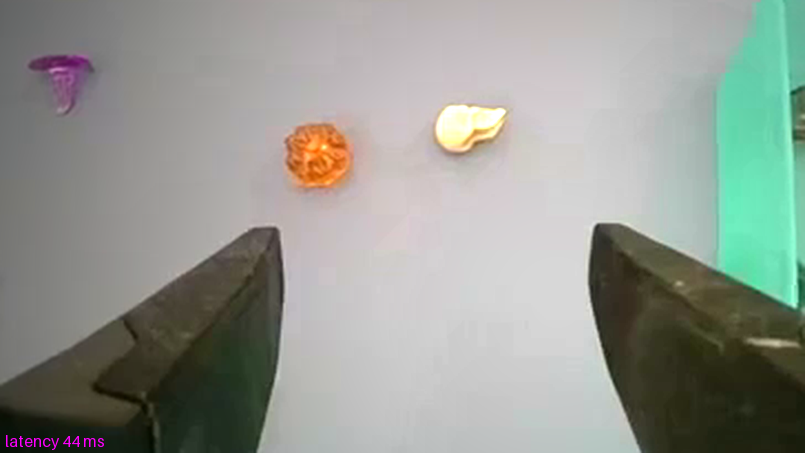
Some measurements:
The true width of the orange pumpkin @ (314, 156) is 24 mm.
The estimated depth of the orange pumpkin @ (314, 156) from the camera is 258 mm.
